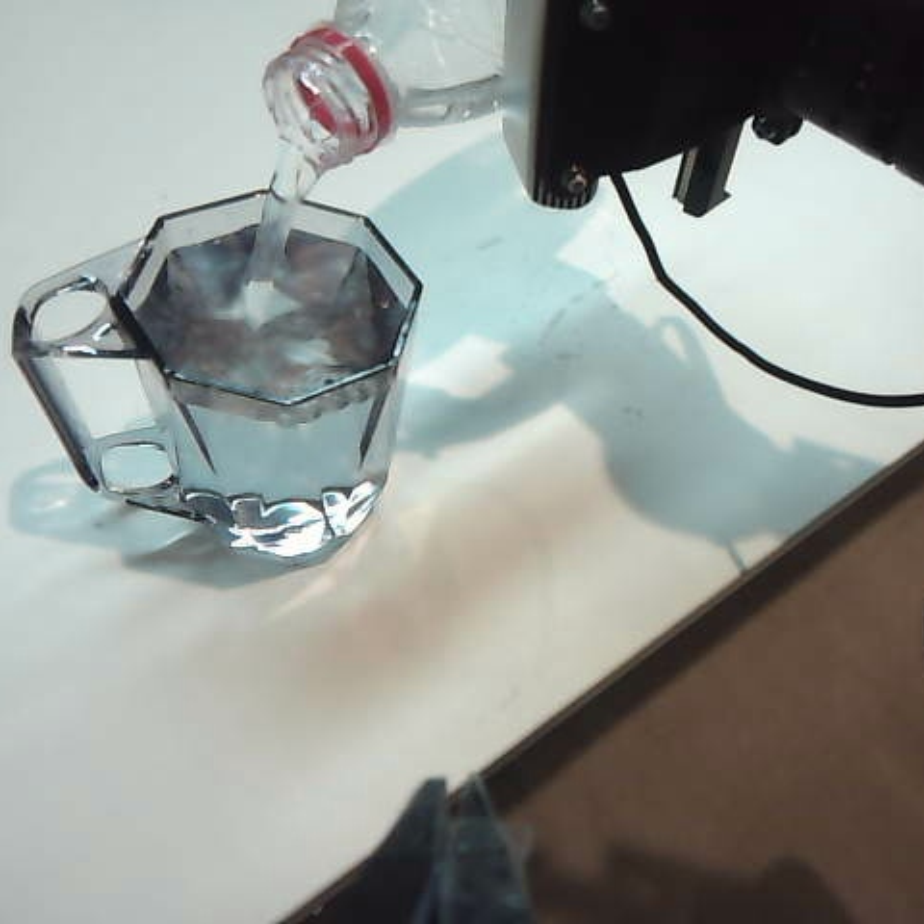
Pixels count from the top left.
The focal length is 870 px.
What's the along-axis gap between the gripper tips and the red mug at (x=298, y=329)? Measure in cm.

I can't spot any red mug.

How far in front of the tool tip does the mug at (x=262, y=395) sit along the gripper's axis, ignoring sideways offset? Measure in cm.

Approx. 14.4cm

